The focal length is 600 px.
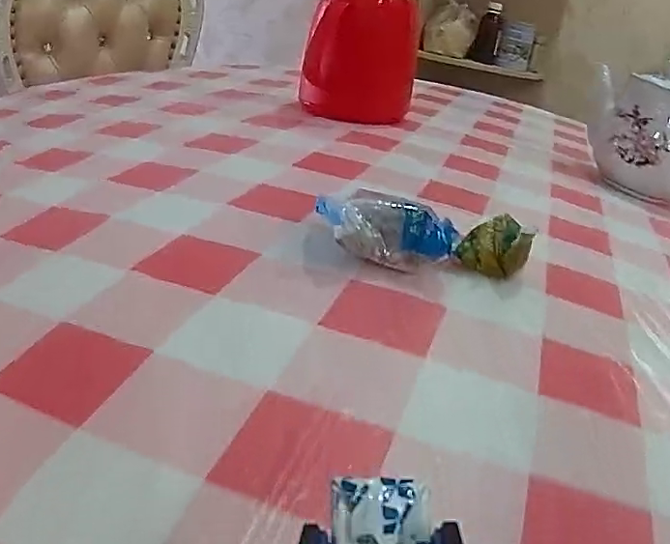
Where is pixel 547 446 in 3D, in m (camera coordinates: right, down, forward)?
(0.090, 0.072, 0.233)

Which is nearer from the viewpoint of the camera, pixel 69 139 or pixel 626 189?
pixel 69 139

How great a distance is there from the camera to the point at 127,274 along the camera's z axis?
0.316m

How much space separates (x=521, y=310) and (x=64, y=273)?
0.863 feet

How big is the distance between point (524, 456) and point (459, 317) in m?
0.107

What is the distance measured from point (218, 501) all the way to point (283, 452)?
34 mm

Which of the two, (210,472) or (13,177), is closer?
(210,472)

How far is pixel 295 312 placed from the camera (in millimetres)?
302

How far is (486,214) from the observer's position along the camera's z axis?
479 mm

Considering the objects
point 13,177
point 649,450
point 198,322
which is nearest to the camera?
point 649,450

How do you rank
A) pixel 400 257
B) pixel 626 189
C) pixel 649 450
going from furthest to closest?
1. pixel 626 189
2. pixel 400 257
3. pixel 649 450

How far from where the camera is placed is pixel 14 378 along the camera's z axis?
9.04 inches

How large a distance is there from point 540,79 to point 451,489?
1469mm

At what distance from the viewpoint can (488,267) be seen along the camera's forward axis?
36.8 cm

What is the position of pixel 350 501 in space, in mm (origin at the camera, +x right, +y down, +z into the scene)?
(3, 49, 121)

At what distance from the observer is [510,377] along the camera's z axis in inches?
10.84

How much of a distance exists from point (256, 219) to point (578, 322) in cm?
21.8

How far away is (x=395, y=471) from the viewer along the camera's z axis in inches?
8.28

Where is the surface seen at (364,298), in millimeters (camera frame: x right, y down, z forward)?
(16, 14, 323)

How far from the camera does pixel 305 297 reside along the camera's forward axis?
1.038 ft

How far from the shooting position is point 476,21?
1.363m
